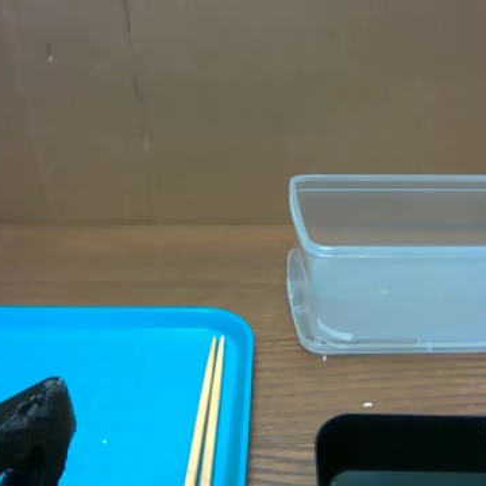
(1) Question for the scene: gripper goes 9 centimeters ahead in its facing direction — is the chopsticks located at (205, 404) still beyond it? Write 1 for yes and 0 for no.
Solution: 1
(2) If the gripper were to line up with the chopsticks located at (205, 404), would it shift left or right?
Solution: Left.
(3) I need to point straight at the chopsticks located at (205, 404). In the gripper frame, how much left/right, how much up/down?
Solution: Left by 5.6 centimeters; down by 17.4 centimeters.
